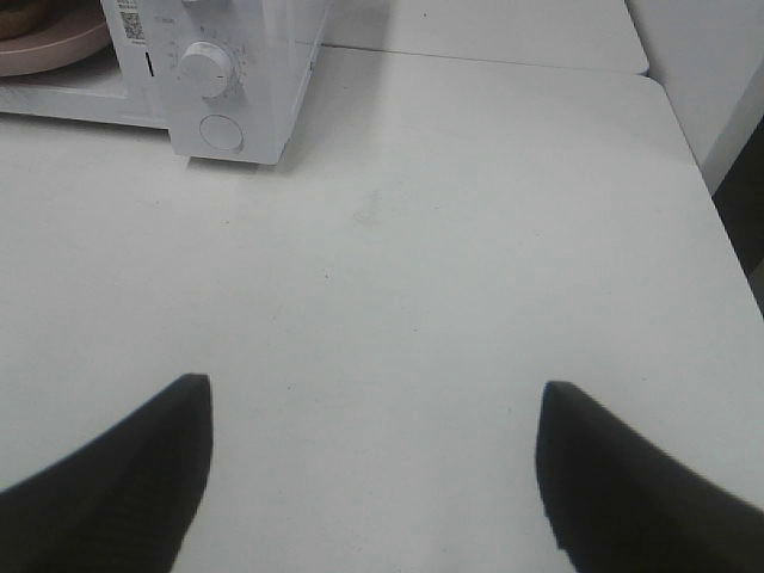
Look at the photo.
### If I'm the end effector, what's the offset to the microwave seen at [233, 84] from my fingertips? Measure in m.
left by 0.11 m, up by 0.04 m and forward by 0.39 m

